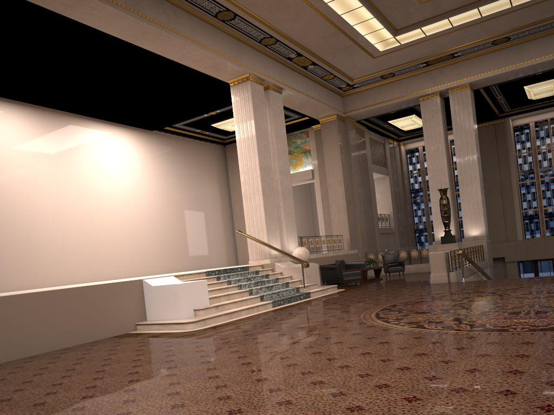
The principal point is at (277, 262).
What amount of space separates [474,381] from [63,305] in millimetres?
6582

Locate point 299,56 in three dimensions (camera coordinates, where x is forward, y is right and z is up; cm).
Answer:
(1474, 71, 637)

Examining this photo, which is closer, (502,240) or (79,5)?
(79,5)

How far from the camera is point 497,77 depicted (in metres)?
16.0

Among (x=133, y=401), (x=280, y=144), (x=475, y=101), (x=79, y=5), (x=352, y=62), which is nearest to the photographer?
(x=133, y=401)

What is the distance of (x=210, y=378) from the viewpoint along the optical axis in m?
4.56

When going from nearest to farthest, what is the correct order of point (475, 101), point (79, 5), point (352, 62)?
point (79, 5) < point (352, 62) < point (475, 101)

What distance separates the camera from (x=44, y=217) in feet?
45.7

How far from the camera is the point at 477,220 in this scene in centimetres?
1652

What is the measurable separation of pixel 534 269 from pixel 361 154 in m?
9.69

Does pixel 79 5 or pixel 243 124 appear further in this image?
pixel 243 124

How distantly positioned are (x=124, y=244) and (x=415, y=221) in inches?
602

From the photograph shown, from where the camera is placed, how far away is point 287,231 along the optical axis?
569 inches

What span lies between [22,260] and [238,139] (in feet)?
22.8

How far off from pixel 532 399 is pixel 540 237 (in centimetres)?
2176

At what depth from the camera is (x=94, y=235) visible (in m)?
15.3

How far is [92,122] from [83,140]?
80cm

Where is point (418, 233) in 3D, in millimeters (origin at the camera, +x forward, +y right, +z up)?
(24944, 7404, 1490)

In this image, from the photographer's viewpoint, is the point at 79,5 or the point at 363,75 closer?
the point at 79,5

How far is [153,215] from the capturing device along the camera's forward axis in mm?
17528

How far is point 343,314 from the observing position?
8.20 meters

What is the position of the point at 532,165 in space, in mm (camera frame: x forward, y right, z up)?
(21979, 11762, 4481)

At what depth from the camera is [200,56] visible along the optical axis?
472 inches
